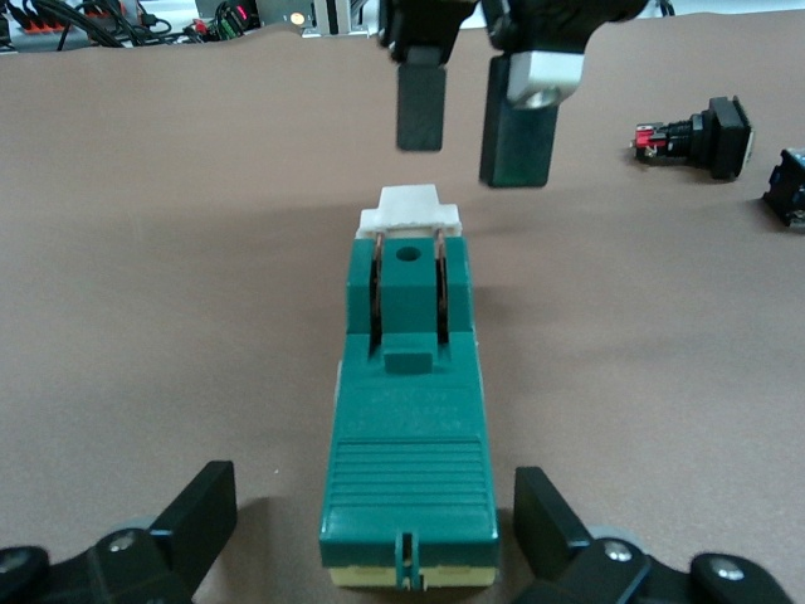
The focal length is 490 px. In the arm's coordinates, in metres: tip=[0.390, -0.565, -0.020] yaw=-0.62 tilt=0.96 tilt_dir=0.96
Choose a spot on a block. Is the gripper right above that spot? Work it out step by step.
Block: pixel (409, 415)
Where the gripper would land: (375, 491)
Error right in the picture ≈ 0.013 m
Error up in the picture ≈ -0.002 m
Picture right, in the arm's axes = (cos(yaw), sin(yaw)) = (cos(-0.62), sin(-0.62)) = (0.814, -0.581)
Picture up, in the arm's axes = (-sin(yaw), cos(yaw)) = (0.581, 0.814)
Move = error right × picture right + error up × picture up = 0.013 × (0.814, -0.581) + (-0.002) × (0.581, 0.814) = (0.009, -0.009) m
Goal = tip + move = (0.390, -0.565) + (0.009, -0.009) = (0.399, -0.574) m
Length of the move = √(0.009² + (-0.009)²) = 0.013 m
Lined up (within 0.02 m)? 0.013 < 0.02, so yes
